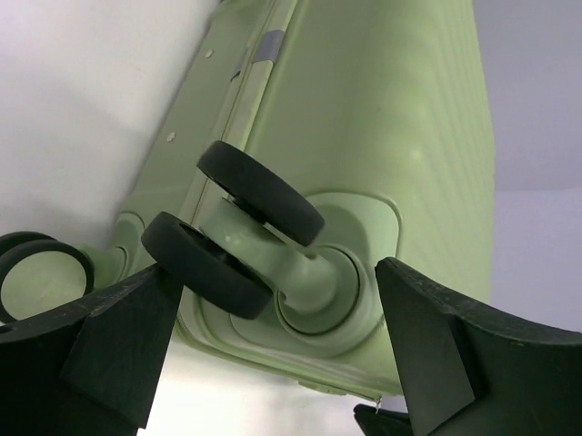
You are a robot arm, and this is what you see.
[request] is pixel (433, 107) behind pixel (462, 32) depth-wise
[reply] No
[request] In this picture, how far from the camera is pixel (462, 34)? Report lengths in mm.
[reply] 303 millimeters
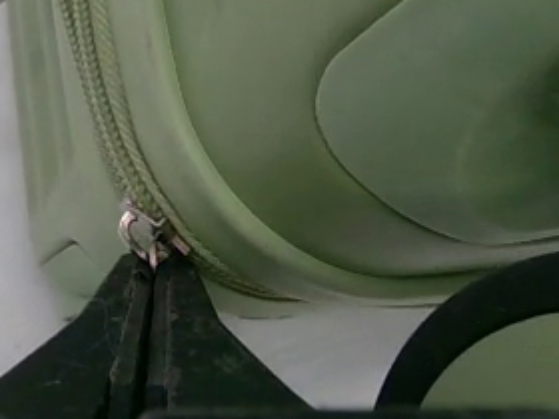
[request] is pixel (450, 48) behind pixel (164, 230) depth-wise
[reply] No
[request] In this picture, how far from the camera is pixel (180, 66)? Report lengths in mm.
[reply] 125 millimeters
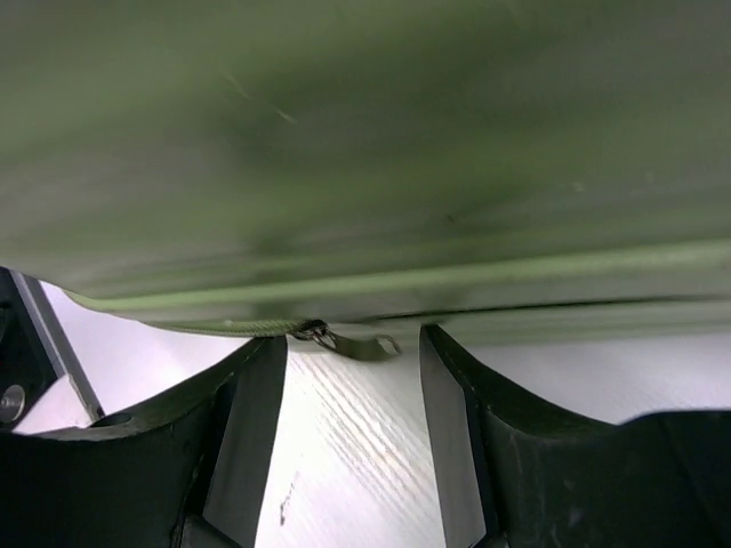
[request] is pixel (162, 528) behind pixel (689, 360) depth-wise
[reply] No
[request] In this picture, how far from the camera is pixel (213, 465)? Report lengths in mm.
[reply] 79 millimeters
